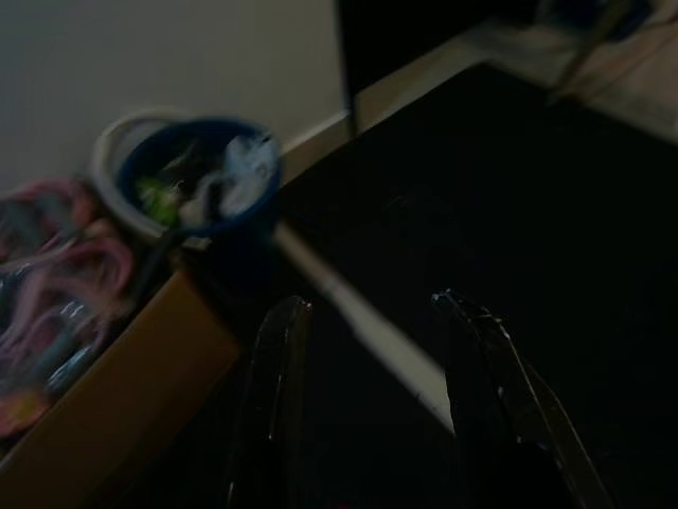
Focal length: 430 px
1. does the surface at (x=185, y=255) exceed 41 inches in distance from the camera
No
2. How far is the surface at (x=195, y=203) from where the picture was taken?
About 31.9 inches
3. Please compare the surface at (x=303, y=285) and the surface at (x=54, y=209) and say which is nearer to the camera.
The surface at (x=54, y=209)
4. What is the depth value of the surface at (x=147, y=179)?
About 32.8 inches
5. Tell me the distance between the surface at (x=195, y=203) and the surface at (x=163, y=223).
About 2.9 inches
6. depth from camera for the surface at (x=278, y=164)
About 32.8 inches
